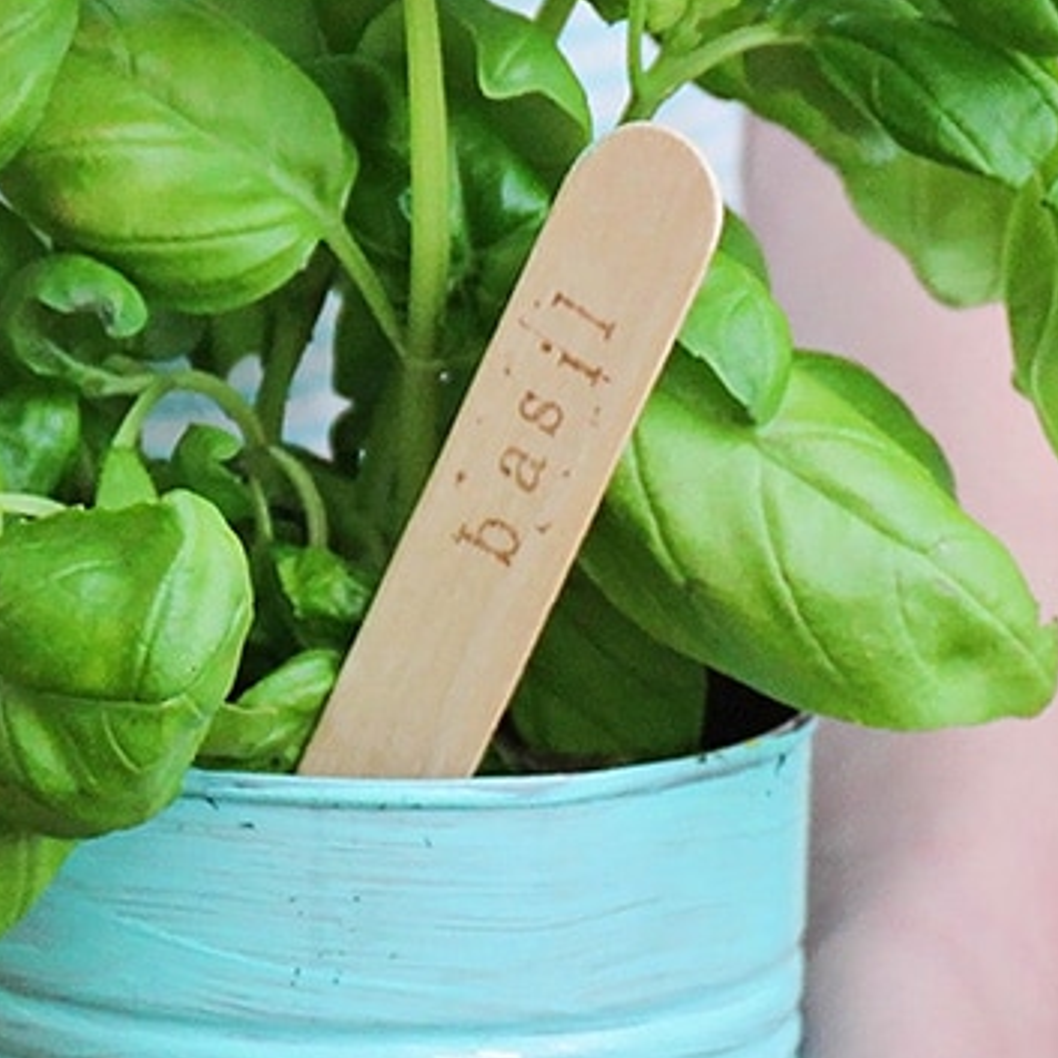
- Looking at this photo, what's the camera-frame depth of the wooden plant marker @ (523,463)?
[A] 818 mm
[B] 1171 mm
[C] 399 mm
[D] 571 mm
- D
